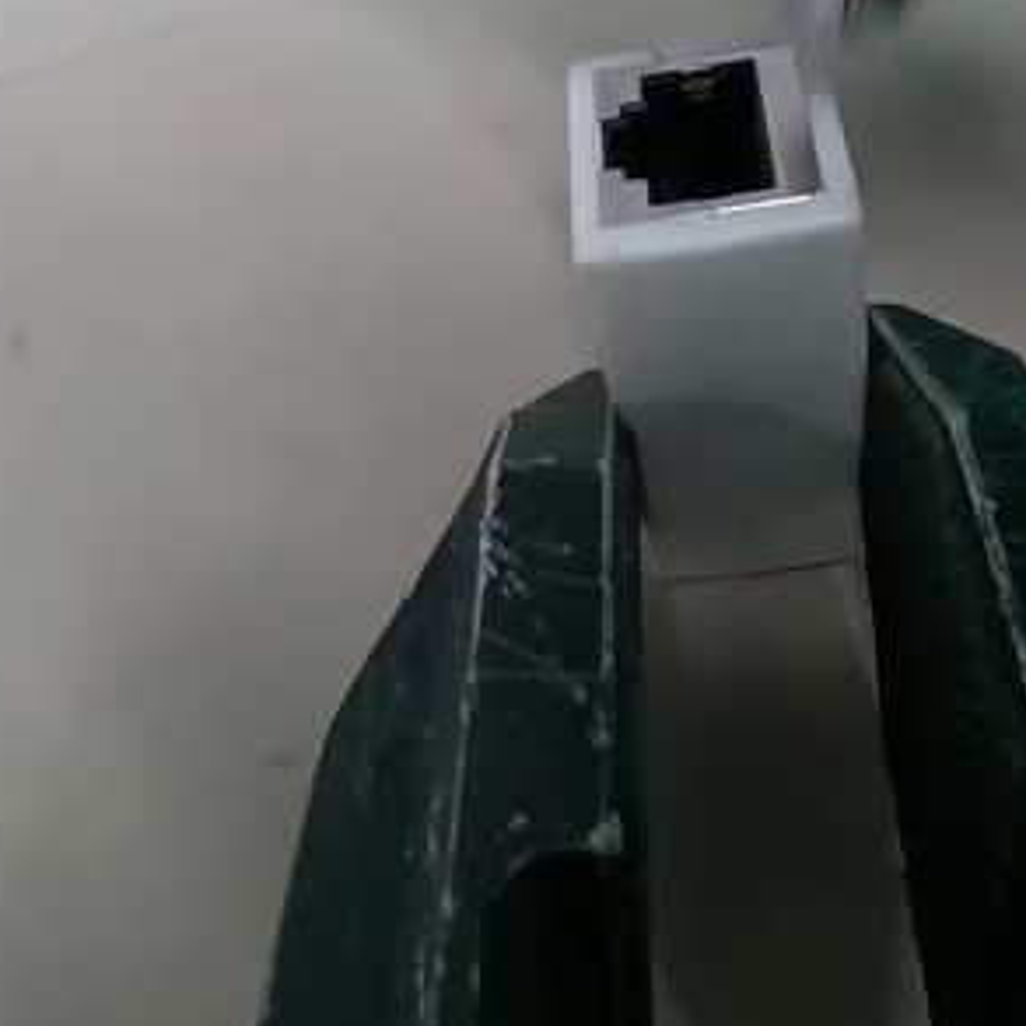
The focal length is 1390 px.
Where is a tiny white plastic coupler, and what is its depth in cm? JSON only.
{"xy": [716, 260], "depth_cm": 8.3}
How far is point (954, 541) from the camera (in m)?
0.070
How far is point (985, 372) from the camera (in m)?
0.081
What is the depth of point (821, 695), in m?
0.091
